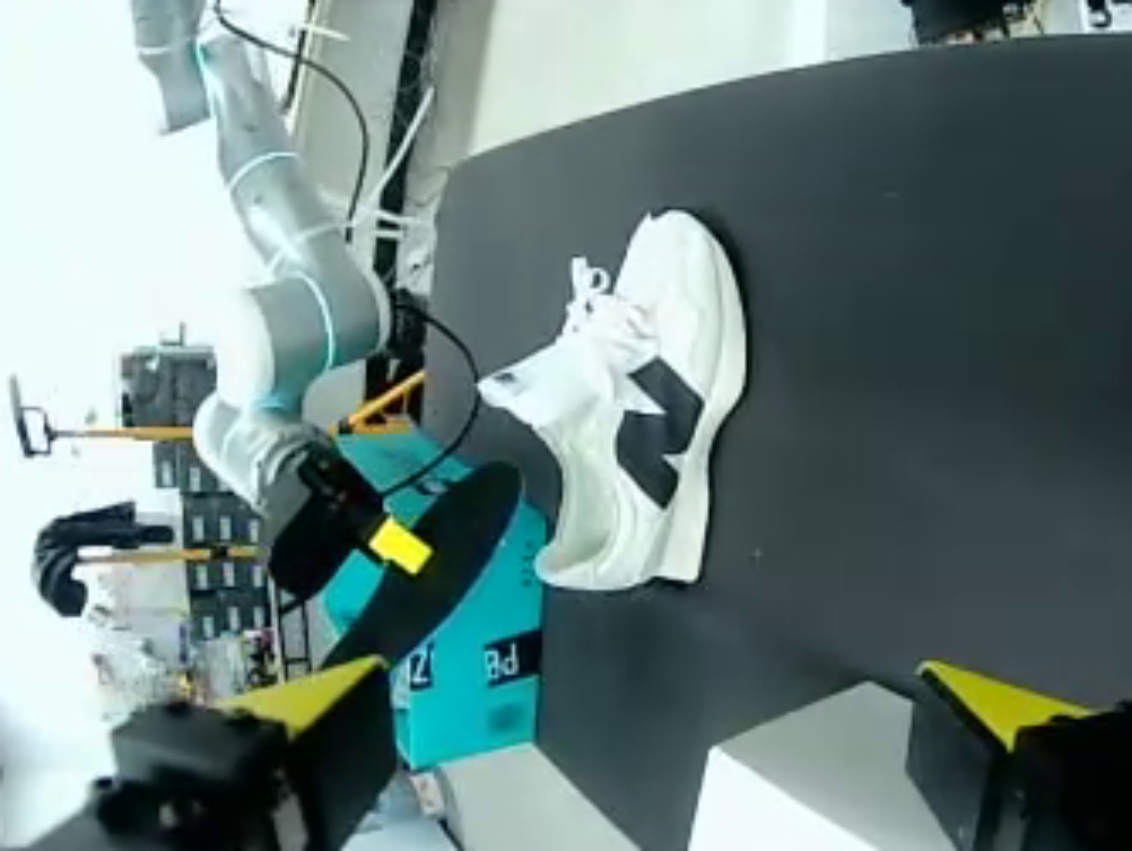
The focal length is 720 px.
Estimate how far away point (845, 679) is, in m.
0.442
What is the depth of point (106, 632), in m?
2.700
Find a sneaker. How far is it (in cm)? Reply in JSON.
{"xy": [642, 391], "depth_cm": 49.7}
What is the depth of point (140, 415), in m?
2.402
